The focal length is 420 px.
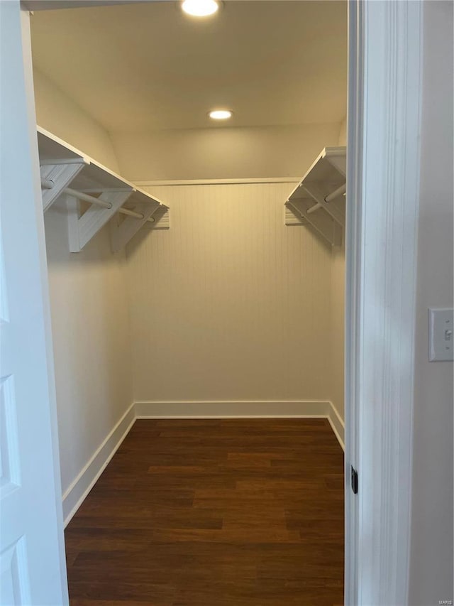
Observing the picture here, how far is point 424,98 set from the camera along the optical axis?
80 centimetres

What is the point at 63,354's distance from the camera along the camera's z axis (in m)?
2.19

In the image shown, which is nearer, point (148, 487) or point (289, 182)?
point (148, 487)

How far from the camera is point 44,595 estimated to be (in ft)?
3.34

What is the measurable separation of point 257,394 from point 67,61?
2649 millimetres

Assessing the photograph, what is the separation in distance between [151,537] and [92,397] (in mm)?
920

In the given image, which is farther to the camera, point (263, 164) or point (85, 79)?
point (263, 164)

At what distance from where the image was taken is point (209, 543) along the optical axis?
2.01m

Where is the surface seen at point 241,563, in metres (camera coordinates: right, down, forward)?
(0.07, 1.17, 1.87)

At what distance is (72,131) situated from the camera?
93.7 inches

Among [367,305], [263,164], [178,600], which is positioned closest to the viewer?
[367,305]

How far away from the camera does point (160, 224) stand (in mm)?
3352

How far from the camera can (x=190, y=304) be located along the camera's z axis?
11.3 feet

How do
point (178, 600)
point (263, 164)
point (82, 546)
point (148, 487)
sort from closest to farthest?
point (178, 600) < point (82, 546) < point (148, 487) < point (263, 164)

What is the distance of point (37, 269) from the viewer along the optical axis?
0.95 m

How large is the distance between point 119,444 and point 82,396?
0.79 m

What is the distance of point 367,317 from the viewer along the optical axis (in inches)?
33.1

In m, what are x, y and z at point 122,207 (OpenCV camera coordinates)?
(-0.78, -0.71, 3.10)

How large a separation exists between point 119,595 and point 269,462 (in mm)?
1280

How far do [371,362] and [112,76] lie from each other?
6.24 feet

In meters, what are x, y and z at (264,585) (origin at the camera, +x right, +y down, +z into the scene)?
(0.16, 1.19, 1.75)

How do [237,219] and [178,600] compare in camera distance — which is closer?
[178,600]

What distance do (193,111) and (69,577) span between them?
8.45 feet
